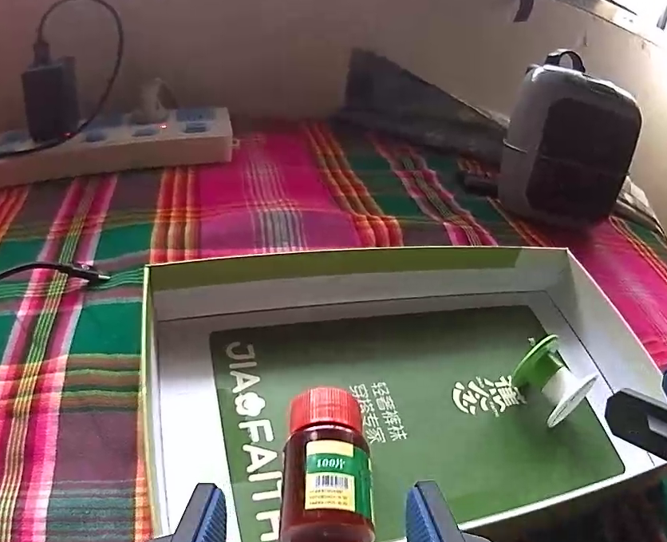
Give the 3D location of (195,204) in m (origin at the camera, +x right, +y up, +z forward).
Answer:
(-0.096, 0.049, 0.338)

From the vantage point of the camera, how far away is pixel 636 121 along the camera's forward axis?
343 millimetres

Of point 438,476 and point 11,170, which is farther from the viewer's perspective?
point 11,170

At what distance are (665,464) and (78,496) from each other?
246 millimetres

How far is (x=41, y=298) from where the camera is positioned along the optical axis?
24.2cm

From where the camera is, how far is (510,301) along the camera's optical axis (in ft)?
0.937

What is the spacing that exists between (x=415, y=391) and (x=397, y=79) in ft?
1.172

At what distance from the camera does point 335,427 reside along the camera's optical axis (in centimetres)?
16.3

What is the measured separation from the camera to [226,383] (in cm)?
21.0

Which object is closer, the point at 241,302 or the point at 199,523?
the point at 199,523

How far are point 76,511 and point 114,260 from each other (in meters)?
0.160

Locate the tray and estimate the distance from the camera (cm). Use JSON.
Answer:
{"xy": [187, 306], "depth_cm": 23.4}

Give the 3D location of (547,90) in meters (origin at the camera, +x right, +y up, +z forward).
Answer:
(0.161, 0.144, 0.334)

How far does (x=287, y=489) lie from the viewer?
148 mm

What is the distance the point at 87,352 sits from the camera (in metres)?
0.214

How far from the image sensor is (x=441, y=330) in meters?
0.258

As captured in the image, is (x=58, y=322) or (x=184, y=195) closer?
(x=58, y=322)

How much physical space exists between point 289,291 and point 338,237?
0.081 meters
